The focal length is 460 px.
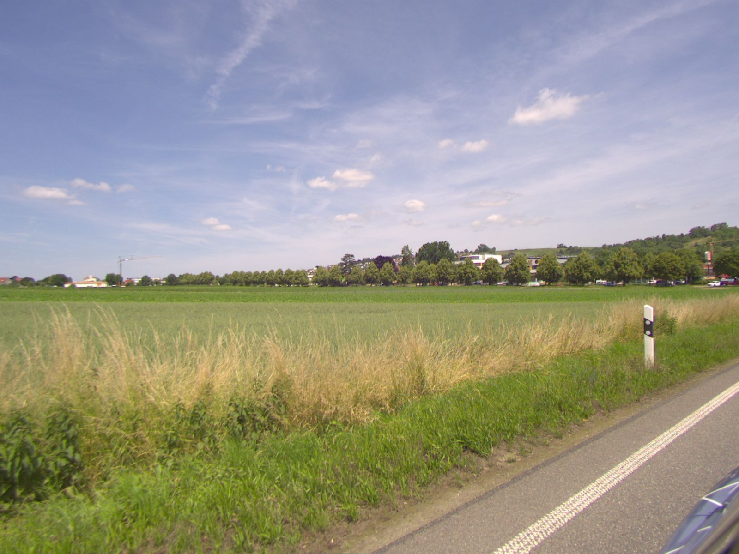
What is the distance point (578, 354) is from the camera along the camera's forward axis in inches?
328

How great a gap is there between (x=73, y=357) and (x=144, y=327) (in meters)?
6.05

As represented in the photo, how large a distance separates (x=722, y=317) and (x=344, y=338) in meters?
12.0

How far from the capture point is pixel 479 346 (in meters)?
10.00

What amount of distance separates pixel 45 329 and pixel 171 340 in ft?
18.5

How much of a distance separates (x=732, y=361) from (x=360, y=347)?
6.63 meters

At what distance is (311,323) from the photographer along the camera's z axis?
15669 mm

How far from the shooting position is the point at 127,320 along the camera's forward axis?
16.2 m

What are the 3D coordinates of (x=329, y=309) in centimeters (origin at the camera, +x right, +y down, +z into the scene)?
(-199, 155, 2246)

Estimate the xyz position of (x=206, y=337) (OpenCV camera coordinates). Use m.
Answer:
(-4.02, 1.43, 11.12)

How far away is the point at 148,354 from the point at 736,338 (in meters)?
12.1

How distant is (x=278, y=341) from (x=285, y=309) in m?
11.8

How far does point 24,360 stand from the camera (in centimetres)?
773

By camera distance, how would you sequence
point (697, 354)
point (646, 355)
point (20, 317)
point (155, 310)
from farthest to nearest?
point (155, 310), point (20, 317), point (697, 354), point (646, 355)

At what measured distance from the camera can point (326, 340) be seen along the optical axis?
10.4 meters

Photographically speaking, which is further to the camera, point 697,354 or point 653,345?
point 653,345

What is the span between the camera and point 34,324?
43.8 ft

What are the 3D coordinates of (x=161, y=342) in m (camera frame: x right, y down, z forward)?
(-4.56, 1.39, 9.86)

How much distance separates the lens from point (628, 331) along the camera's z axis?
9.80 metres

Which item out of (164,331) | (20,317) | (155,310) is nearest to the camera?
(164,331)

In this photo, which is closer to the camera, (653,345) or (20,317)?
(653,345)

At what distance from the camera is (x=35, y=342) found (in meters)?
10.5

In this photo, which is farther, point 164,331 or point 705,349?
point 164,331
